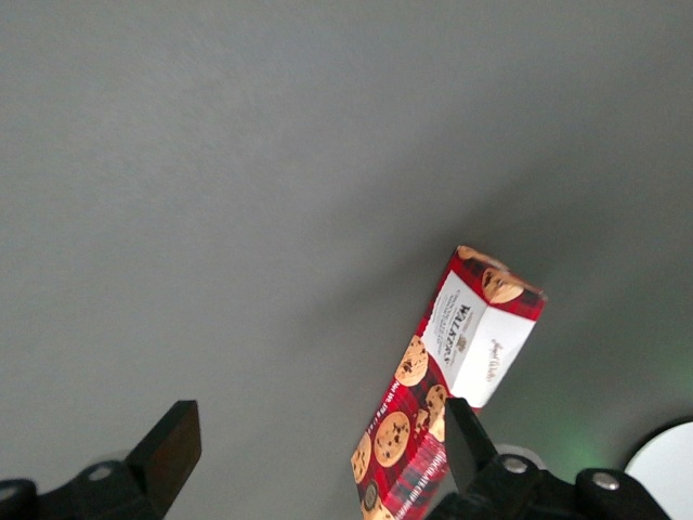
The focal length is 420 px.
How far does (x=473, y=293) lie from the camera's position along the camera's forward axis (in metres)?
0.310

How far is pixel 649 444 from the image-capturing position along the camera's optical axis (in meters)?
0.428

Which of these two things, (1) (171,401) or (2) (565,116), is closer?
(2) (565,116)

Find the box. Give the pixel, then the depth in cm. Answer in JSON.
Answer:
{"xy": [453, 374], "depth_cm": 30.8}

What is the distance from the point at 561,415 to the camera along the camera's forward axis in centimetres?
42.0

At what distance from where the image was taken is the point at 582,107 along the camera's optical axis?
0.330 meters

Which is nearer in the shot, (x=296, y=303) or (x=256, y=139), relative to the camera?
(x=256, y=139)

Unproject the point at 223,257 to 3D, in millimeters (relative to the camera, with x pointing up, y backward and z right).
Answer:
(7, -347, -104)

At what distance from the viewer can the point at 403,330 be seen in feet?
1.243

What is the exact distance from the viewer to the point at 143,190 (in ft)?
1.070

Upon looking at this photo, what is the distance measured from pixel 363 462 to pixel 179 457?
0.288 m

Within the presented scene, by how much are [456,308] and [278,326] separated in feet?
0.502

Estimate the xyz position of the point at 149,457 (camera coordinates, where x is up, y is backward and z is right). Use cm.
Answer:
(-5.2, -11.3, -5.4)

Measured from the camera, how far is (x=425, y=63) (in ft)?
1.024

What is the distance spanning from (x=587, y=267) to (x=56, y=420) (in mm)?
500

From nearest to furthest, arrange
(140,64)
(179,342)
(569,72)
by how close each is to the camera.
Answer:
1. (140,64)
2. (569,72)
3. (179,342)

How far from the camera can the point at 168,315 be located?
0.359 metres

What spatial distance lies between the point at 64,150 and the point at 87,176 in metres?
0.023
